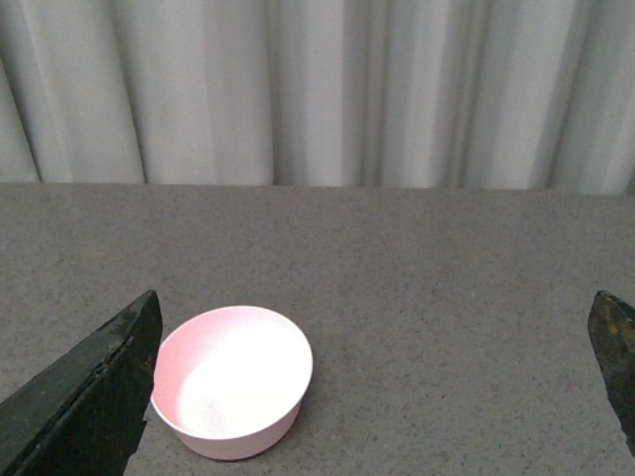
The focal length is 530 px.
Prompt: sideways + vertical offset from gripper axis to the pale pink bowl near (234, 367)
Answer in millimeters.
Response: 83 mm left and 287 mm down

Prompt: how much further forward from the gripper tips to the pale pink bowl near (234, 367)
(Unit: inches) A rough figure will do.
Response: Roughly 9 in

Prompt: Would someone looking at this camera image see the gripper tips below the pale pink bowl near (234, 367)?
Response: No

